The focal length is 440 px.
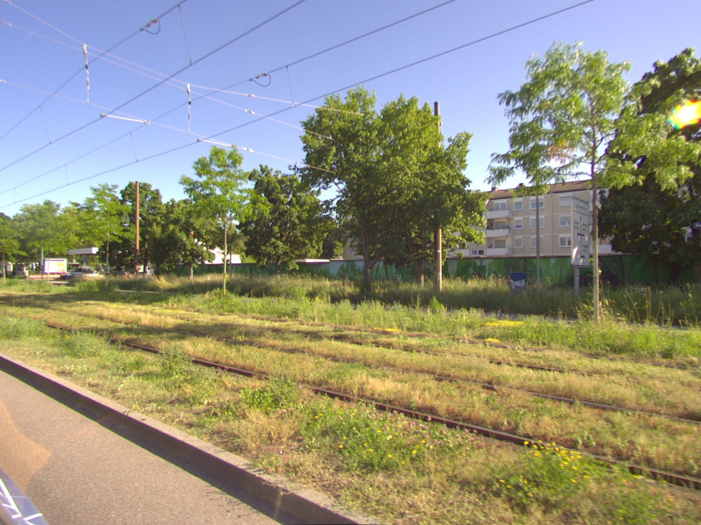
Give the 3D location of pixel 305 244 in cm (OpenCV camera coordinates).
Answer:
(-397, -158, 3865)

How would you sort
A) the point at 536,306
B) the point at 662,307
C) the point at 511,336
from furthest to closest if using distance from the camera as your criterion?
the point at 536,306 > the point at 662,307 > the point at 511,336

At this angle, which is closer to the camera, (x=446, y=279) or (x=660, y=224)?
(x=660, y=224)

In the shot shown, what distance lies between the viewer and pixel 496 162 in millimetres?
10120

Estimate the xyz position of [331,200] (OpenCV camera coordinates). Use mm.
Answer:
(-1041, -3263, 23647)

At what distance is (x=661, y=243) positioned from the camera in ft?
69.5

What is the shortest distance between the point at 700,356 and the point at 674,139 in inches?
172

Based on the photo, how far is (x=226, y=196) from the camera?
17.2m

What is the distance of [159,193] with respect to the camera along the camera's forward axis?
56053mm

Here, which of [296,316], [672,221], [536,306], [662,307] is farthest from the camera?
[672,221]

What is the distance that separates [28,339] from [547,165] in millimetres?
11922

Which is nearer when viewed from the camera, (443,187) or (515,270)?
(443,187)

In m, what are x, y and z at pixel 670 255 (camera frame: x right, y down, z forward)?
(16.95, -0.35, 23.36)

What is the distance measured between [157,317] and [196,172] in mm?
6431

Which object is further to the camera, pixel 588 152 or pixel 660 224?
pixel 660 224

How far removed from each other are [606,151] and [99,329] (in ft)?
37.9

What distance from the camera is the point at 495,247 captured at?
2720 inches

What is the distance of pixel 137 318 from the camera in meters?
12.8

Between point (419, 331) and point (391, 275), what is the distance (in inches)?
957

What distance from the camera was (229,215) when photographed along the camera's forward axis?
1761 centimetres

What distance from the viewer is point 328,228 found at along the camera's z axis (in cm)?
2547

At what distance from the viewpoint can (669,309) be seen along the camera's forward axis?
1397cm

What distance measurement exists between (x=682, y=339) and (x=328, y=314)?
8244mm
